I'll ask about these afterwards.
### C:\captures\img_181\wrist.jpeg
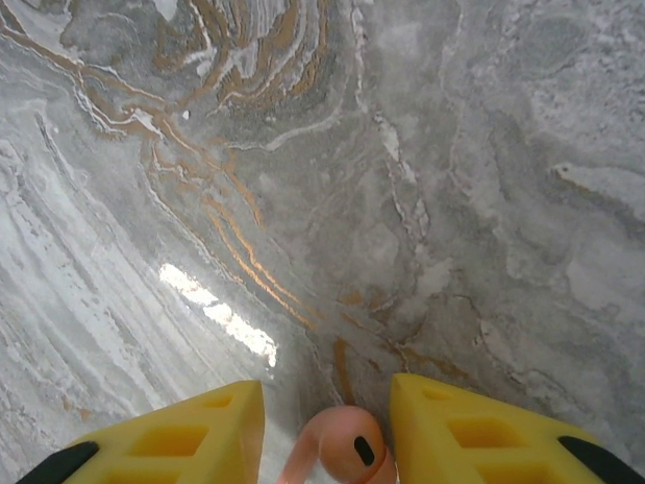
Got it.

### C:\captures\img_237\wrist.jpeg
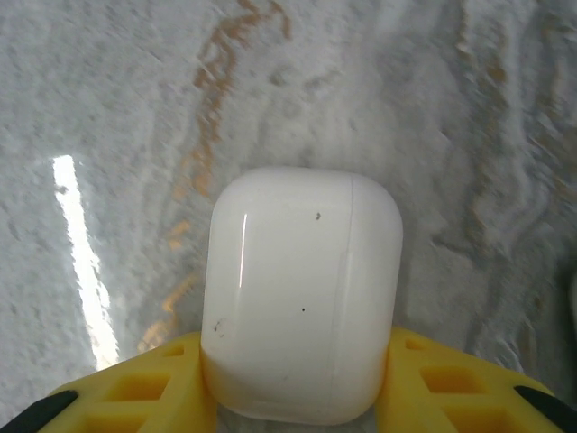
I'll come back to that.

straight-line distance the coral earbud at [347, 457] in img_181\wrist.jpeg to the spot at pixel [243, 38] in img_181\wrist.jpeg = 10.0 centimetres.
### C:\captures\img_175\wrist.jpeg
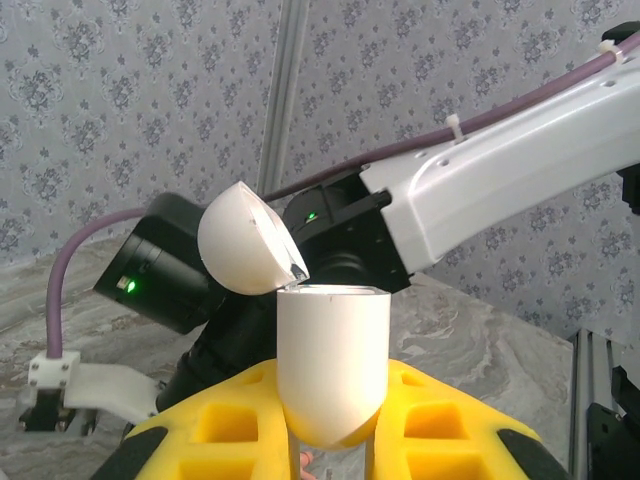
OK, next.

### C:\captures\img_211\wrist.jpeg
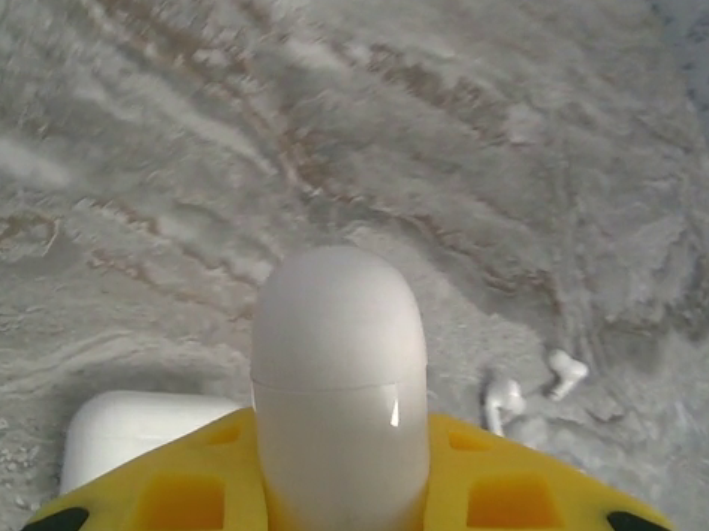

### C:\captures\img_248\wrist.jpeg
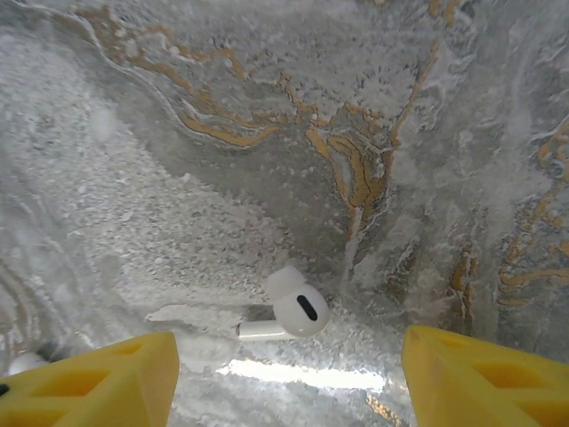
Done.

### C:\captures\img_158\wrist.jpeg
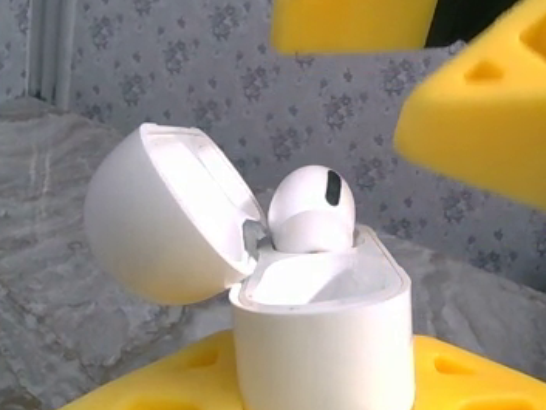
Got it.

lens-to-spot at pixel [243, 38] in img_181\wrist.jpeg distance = 9.9 centimetres.
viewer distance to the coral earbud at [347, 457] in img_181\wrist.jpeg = 8.7 centimetres.
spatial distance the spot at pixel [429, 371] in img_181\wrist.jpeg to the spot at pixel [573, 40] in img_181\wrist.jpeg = 7.4 centimetres.
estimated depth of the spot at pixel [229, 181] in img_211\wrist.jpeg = 24.1 centimetres.
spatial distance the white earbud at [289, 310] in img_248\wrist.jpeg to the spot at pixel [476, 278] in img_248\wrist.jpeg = 5.3 centimetres.
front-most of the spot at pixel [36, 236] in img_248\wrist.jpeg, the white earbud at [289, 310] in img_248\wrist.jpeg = The white earbud at [289, 310] in img_248\wrist.jpeg.
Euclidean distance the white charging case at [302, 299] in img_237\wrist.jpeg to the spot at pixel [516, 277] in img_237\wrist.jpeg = 6.8 centimetres.
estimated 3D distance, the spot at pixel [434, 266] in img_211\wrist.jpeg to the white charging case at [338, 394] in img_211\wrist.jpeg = 25.2 centimetres.
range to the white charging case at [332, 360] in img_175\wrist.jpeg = 6.6 centimetres.
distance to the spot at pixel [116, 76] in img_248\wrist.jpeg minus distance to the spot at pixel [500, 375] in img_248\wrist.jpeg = 5.0 centimetres.
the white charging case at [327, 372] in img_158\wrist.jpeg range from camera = 6.1 centimetres.
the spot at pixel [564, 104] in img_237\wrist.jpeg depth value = 10.3 centimetres.
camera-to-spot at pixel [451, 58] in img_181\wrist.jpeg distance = 8.5 centimetres.
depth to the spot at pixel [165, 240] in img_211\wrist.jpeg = 21.6 centimetres.
